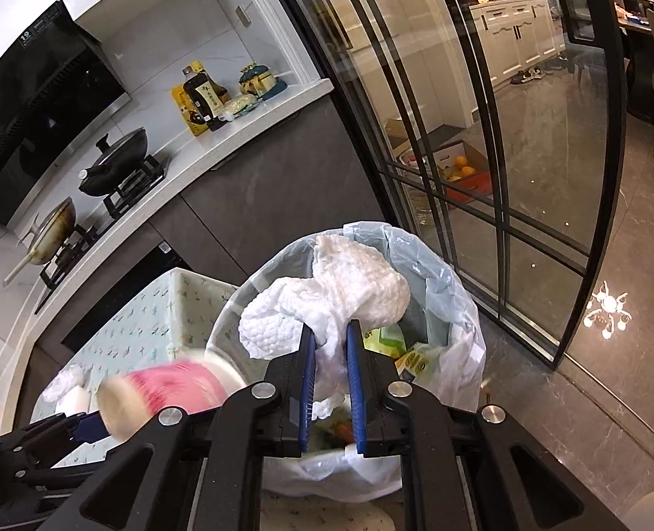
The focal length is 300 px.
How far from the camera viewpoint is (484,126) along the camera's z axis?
478mm

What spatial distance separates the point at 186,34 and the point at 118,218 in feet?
2.813

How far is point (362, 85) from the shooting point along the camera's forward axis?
30.88 inches

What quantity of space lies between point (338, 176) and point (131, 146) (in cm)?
71.4

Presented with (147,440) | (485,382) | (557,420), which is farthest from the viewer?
(485,382)

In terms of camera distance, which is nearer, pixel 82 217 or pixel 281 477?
pixel 281 477

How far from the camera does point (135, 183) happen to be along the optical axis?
2.985ft

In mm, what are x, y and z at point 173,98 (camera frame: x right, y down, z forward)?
(-650, -696, 1015)

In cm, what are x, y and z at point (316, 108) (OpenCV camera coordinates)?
(-3.1, -45.7, 80.1)

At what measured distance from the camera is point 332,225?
1.034m

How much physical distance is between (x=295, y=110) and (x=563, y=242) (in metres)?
0.748

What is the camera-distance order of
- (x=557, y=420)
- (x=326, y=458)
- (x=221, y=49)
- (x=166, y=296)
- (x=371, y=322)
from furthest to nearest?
1. (x=221, y=49)
2. (x=557, y=420)
3. (x=166, y=296)
4. (x=326, y=458)
5. (x=371, y=322)

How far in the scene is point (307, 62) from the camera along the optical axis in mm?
772

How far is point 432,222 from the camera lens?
93.7 cm

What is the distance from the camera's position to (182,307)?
399 millimetres

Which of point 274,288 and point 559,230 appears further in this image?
point 559,230

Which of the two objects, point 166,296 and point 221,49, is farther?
point 221,49

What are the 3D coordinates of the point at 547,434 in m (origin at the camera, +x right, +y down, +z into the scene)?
(0.618, 0.486, 0.586)

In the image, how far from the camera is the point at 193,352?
339 millimetres

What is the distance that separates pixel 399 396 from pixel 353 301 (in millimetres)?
63

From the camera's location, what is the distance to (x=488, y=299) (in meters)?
0.903

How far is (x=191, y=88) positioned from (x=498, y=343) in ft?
4.445

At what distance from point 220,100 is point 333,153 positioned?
1.606 feet
